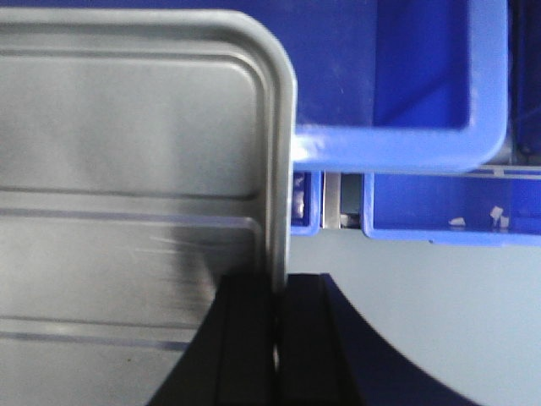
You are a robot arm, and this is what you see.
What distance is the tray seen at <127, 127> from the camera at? about 117 millimetres
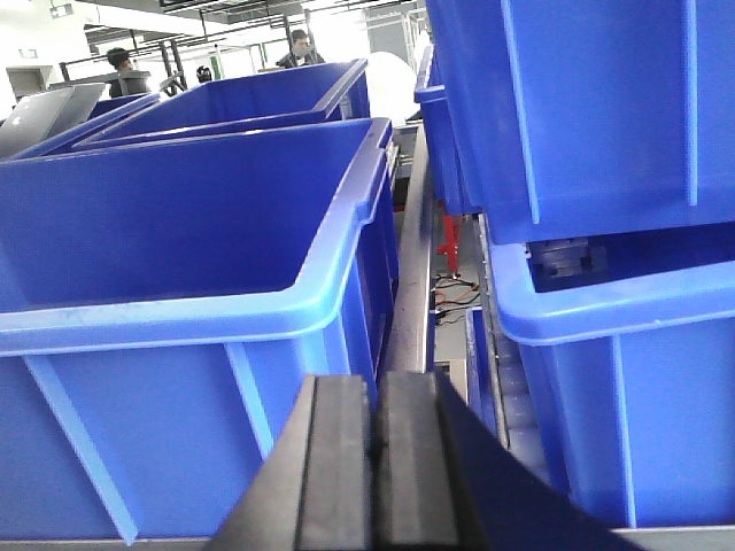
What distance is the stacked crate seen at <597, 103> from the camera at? about 247 millimetres
